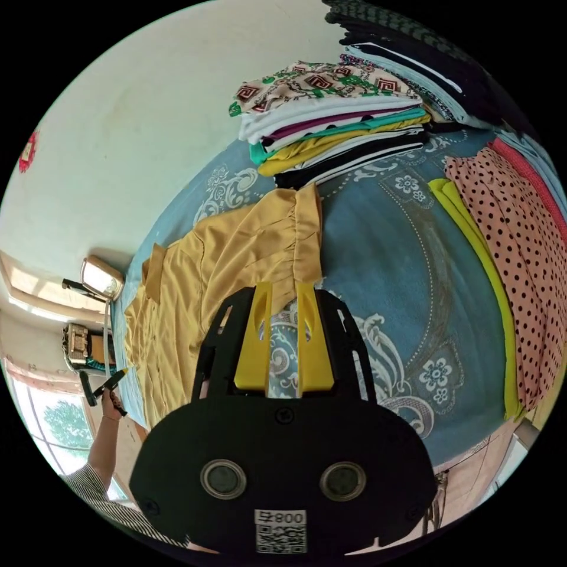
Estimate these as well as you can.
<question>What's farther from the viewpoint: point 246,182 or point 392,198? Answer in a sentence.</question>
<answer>From the camera's viewpoint, the farther of point 246,182 and point 392,198 is point 246,182.</answer>
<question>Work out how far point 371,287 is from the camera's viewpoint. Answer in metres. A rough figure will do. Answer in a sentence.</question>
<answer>The distance between the lens and point 371,287 is 0.25 m.</answer>
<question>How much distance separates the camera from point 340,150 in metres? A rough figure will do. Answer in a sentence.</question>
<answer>Looking through the camera, point 340,150 is about 0.27 m away.</answer>
